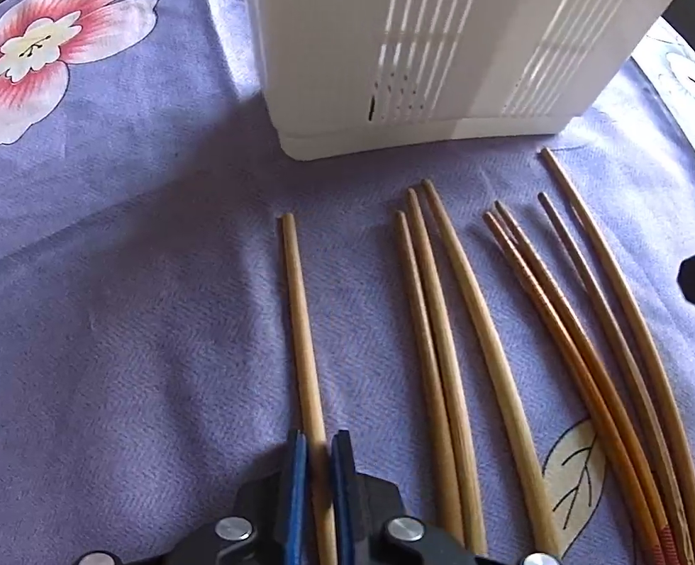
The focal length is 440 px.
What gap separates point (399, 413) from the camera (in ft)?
0.429

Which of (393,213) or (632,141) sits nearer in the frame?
(393,213)

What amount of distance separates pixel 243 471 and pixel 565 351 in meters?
0.117

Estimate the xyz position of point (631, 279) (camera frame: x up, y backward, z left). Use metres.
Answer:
(0.005, -0.159, -0.122)

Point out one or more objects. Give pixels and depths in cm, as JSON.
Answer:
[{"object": "desk", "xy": [50, 298], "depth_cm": 13.3}]

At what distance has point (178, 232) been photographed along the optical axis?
0.478 feet

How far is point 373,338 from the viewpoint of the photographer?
0.139 metres

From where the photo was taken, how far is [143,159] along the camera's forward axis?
6.15 inches

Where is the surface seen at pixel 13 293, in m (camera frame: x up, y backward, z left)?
(0.000, -0.132, 0.128)

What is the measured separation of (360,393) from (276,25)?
0.109 metres

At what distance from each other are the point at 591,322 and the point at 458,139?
8.9cm

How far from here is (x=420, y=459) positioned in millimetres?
126

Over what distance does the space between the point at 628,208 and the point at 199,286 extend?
18.7 centimetres

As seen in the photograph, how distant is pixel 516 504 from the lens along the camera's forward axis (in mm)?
124

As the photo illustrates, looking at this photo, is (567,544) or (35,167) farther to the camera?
(35,167)

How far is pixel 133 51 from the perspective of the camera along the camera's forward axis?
0.594 feet

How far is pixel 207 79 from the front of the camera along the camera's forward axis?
173 mm

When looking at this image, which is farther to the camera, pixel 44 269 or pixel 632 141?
pixel 632 141
